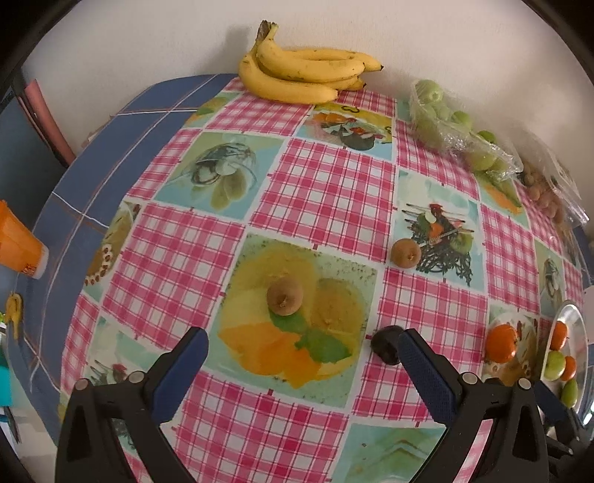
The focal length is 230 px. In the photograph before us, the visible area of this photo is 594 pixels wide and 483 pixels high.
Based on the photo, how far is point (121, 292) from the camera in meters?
0.165

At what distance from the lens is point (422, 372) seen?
0.078 metres

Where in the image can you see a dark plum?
[386,344]

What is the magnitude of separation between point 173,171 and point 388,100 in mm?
350

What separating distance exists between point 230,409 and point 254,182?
0.654ft

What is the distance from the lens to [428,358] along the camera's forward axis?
0.251 ft

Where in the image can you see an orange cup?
[17,245]

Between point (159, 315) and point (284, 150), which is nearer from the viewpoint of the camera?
point (159, 315)

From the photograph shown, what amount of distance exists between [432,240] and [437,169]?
0.106 meters

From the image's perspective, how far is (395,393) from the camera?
0.142 metres

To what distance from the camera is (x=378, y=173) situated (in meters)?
0.219

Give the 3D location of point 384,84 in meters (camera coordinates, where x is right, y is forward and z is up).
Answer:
(0.142, 0.284, 0.302)

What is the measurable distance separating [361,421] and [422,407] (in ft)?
0.174

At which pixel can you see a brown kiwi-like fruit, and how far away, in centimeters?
(285,296), 14.9 centimeters

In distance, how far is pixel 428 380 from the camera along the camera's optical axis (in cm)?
7.3

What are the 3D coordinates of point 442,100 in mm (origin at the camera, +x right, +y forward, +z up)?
(221, 237, 251)

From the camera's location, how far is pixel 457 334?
0.159 metres

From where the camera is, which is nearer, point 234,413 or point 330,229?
point 234,413

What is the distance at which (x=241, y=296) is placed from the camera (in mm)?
169

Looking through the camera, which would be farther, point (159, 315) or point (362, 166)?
point (362, 166)
